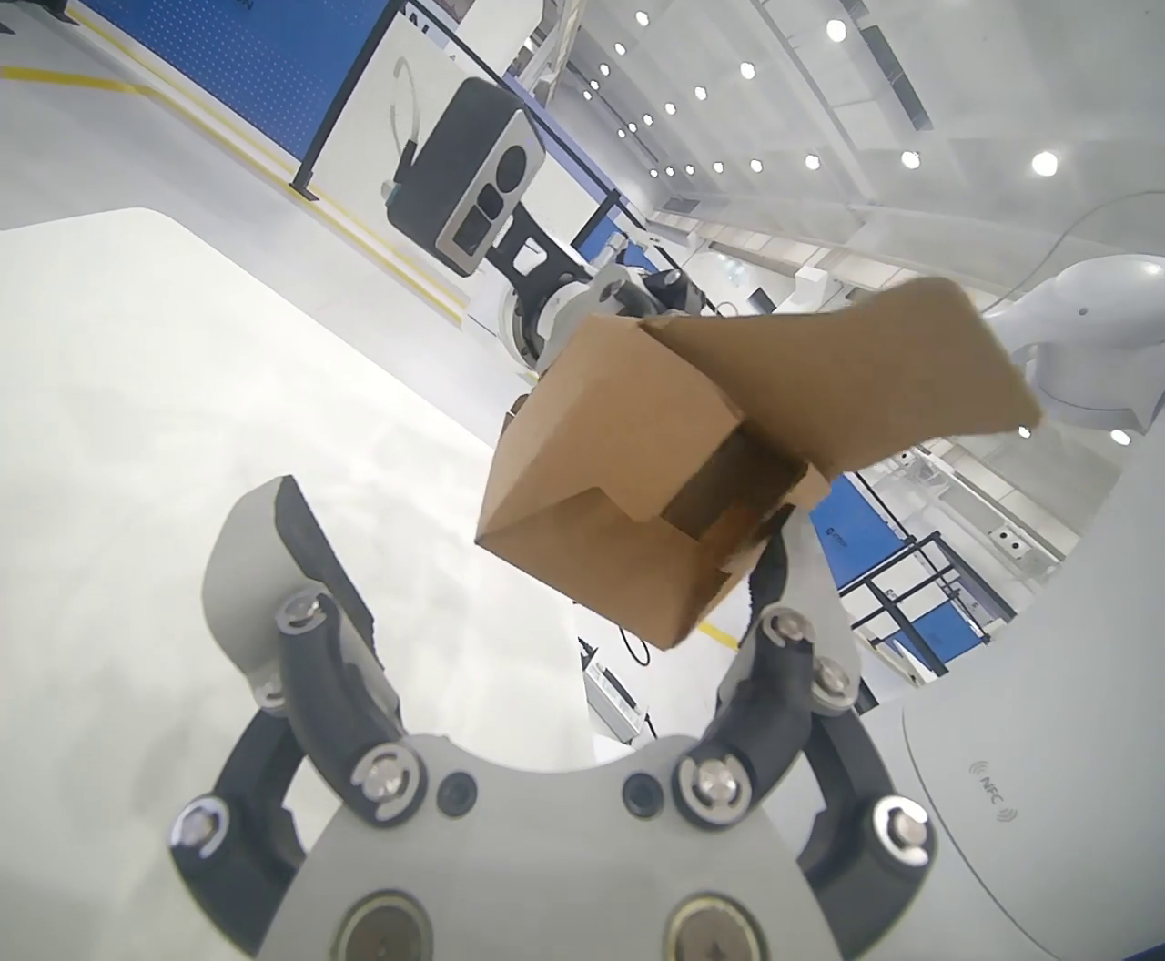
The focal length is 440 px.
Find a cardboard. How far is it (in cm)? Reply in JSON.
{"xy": [644, 465], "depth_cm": 11.5}
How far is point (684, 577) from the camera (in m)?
0.142
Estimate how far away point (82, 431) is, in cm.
24.6
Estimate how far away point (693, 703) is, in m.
1.704
